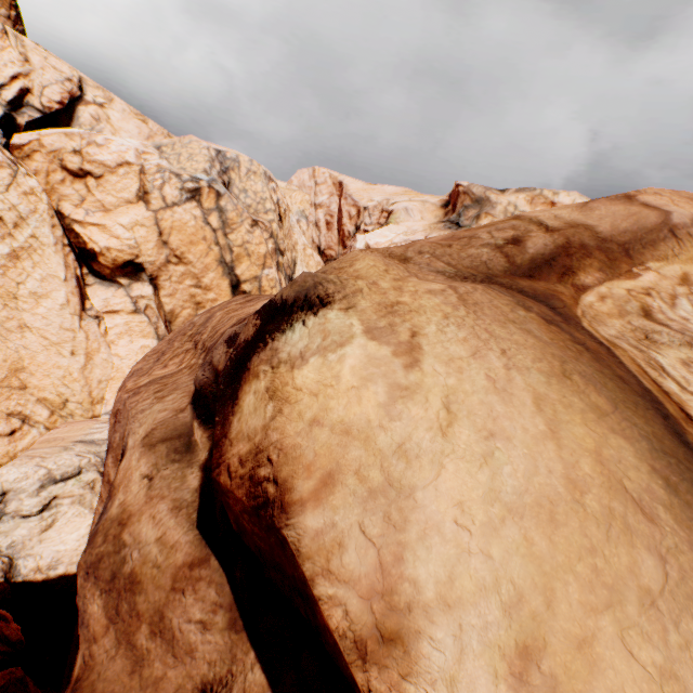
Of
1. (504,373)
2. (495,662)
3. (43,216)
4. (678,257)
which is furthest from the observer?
(43,216)

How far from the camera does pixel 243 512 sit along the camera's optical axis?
6.93 ft

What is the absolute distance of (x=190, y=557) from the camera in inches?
151

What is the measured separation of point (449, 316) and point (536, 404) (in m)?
0.97

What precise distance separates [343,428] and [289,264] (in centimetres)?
3798

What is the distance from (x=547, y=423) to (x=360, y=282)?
1.83 metres

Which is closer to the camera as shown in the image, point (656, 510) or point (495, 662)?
point (495, 662)

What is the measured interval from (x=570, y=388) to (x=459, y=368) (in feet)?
2.43

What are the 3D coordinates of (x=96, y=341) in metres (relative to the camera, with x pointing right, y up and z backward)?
(-15.66, 0.31, -21.73)

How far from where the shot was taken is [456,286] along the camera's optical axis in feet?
10.9

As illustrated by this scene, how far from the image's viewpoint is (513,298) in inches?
139

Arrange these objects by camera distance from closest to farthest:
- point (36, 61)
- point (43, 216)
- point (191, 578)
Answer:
point (191, 578)
point (43, 216)
point (36, 61)

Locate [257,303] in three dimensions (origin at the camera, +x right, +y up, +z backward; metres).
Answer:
(-2.07, 0.99, -8.03)

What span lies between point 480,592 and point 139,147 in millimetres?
33384

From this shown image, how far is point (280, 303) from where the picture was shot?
2.91 meters

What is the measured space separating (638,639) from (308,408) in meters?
1.73

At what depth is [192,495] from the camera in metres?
4.53

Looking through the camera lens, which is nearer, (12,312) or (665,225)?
(665,225)

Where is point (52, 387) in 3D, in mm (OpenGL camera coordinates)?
(-16067, -2219, -18938)

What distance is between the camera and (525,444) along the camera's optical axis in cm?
186

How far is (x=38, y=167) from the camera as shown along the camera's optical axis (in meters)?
21.8

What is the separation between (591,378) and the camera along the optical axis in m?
2.44

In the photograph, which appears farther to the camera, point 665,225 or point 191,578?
point 665,225
